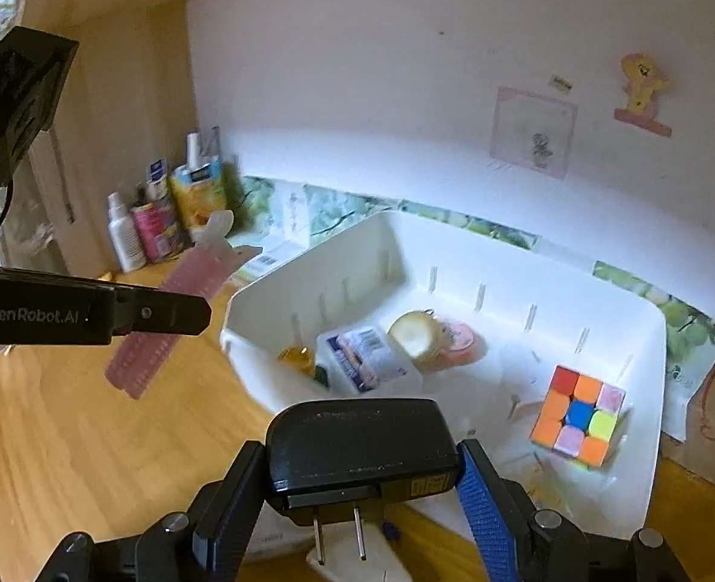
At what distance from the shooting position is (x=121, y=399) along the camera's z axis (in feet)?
1.000

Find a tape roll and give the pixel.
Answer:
[413,335]

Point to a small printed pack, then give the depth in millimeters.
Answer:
[367, 359], 290 millimeters

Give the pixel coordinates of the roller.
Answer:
(141, 361)

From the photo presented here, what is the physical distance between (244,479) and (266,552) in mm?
145

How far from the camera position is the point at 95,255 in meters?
0.503

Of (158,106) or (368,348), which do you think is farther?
(158,106)

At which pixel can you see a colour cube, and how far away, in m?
[579,416], 0.200 m

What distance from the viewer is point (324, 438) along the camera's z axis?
101mm

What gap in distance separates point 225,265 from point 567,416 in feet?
0.733

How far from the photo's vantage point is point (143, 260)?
54.5cm

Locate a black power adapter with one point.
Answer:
(358, 443)

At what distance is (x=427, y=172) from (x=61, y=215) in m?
0.526

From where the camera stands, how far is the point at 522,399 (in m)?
0.287

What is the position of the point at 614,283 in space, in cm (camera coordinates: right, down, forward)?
(23.2, -1.6, 28.0)

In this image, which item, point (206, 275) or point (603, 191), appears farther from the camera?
point (603, 191)

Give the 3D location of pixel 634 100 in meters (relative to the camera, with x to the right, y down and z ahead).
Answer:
(0.212, -0.162, 0.203)

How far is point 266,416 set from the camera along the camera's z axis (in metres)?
0.288

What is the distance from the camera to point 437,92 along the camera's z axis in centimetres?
31.6

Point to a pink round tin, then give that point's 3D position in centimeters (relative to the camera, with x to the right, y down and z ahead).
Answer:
(461, 342), at (9.4, 4.5, 32.4)

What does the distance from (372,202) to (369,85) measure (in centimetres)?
13.7

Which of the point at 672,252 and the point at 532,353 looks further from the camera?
the point at 532,353

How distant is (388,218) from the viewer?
409mm
